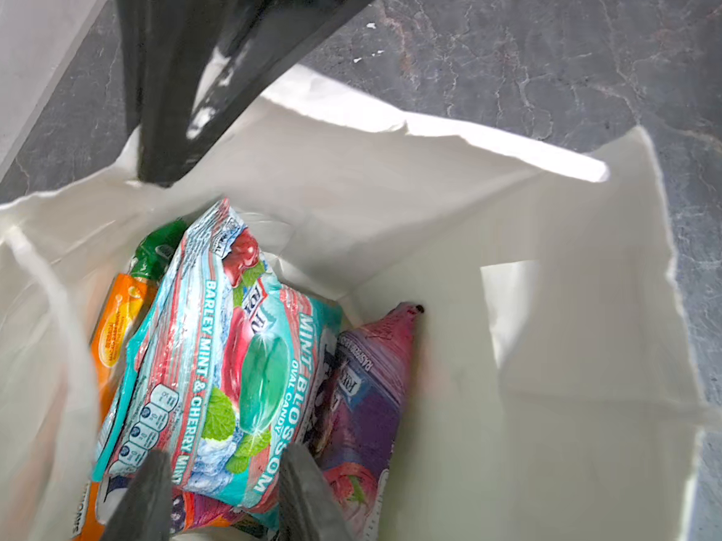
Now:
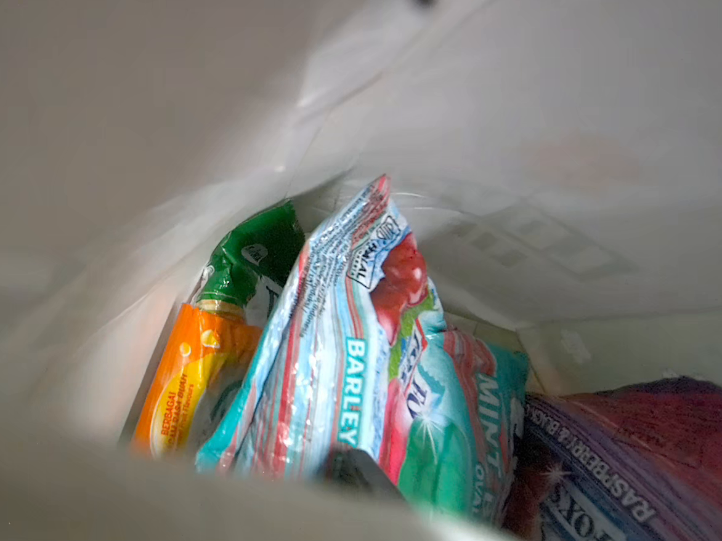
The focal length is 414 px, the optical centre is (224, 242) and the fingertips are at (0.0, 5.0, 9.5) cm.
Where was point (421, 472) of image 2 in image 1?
[256, 360]
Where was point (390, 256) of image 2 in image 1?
[235, 241]
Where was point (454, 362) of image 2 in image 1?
[284, 306]
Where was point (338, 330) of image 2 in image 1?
[201, 276]
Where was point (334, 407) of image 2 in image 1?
[199, 314]
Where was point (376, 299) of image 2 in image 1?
[225, 262]
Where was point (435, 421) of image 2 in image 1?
[268, 335]
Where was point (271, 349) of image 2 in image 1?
[166, 287]
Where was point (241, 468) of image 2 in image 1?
[151, 348]
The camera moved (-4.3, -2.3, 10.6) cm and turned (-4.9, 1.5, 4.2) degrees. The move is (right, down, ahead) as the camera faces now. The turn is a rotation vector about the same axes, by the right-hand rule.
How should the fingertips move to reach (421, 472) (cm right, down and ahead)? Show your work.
In image 1: (256, 360)
Lens distortion: small
With the camera's turn undone = (256, 360) rotated by (4.9, -1.5, -4.2) degrees = (252, 320)
Parallax in x = 252 − 421 = -169 px
Pixels from centre = 252 − 224 = 28 px
Depth = (focal length × move right − pixels from centre × move ahead) ÷ parallax = (414 × (-4.3) − 28 × 10.6) ÷ (-169) = (-1780.2 − 296.8) ÷ (-169) = -2077 ÷ (-169) = 12.3 cm
Right of the camera ≈ 5.8 cm
Down from the camera ≈ 6.4 cm
Offset = (right, down, depth) − fingertips = (5.8, 6.4, 12.3) − (0.0, 5.0, 9.5) = (5.8, 1.4, 2.8) cm
Between the fingers? no
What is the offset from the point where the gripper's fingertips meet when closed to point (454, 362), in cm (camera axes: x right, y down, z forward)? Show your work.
In image 1: (284, 306)
Lens distortion: small
With the camera's turn undone = (284, 306) rotated by (4.9, -1.5, -4.2) degrees = (276, 266)
Parallax in x = 276 − 454 = -178 px
Pixels from centre = 276 − 224 = 52 px
Depth = (focal length × move right − pixels from centre × move ahead) ÷ parallax = (414 × (-4.3) − 52 × 10.6) ÷ (-178) = (-1780.2 − 551.2) ÷ (-178) = -2331.4 ÷ (-178) = 13.1 cm
Right of the camera ≈ 7.3 cm
Down from the camera ≈ 3.5 cm
Offset = (right, down, depth) − fingertips = (7.3, 3.5, 13.1) − (0.0, 5.0, 9.5) = (7.3, -1.5, 3.6) cm
Between the fingers? no
